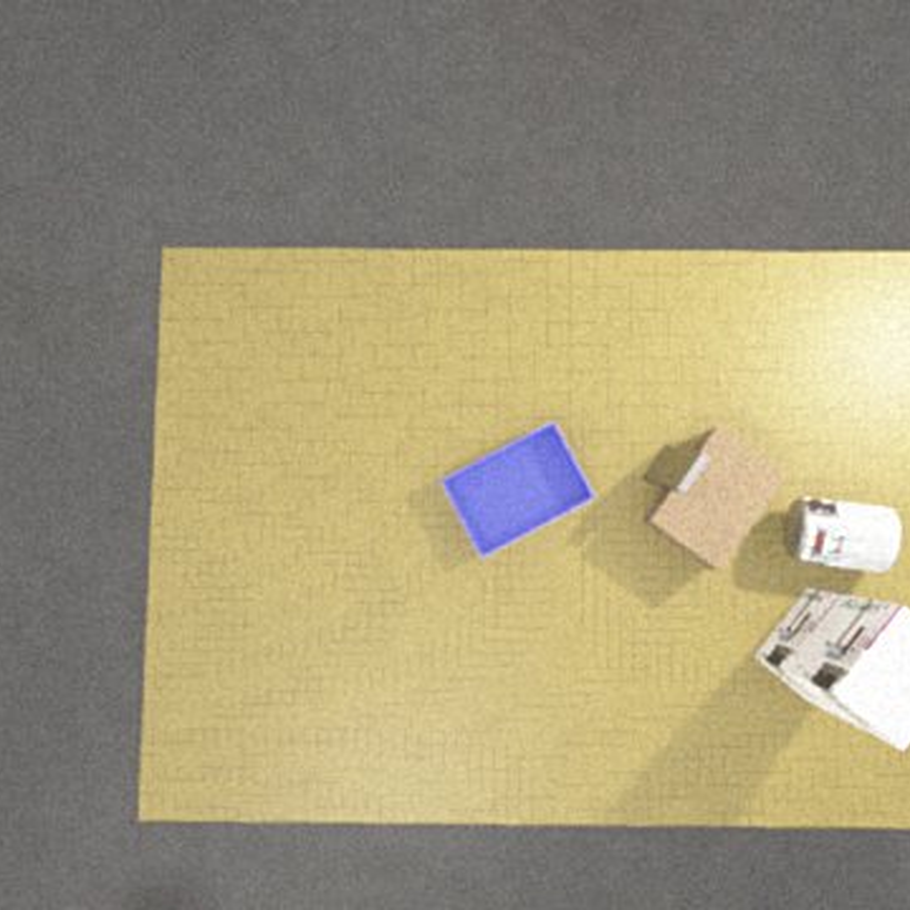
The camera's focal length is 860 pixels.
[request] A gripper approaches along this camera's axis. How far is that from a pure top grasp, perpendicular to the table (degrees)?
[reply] 6
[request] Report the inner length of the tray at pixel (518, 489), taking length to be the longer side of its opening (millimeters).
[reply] 143
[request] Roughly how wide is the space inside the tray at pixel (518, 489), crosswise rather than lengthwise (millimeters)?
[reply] 95
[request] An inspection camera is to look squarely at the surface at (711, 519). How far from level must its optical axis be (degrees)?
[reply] 90
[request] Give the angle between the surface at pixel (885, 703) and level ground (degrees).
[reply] 0
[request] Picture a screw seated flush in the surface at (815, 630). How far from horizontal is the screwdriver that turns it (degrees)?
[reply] 0
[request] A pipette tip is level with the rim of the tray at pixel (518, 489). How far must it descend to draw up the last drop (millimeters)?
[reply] 26
